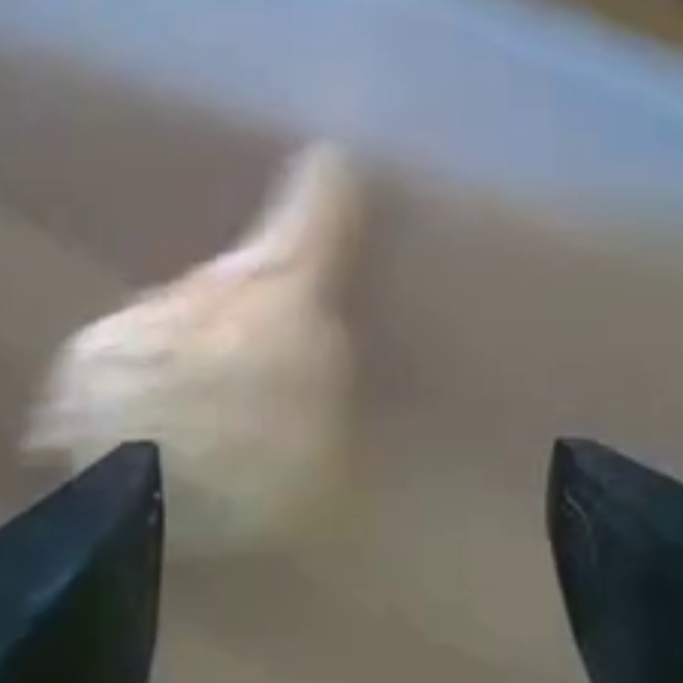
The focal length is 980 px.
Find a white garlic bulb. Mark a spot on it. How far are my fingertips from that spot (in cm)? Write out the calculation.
Where the fingertips would meet: at (378, 483), depth ≈ 10.9 cm
White garlic bulb: at (209, 371), depth ≈ 15.3 cm
Forward = object depth - fingertip depth = 15.3 - 10.9 = 4.4 cm
Right of the fingertips ≈ -2.2 cm
Down from the fingertips ≈ -1.0 cm
Straight-line distance = √(forward² + right² + down²) = √(4.4² + (-2.2)² + (-1.0)²) = 5.0 cm
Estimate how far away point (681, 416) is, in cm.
18.1
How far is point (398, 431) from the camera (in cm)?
16.9
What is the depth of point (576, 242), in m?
0.177
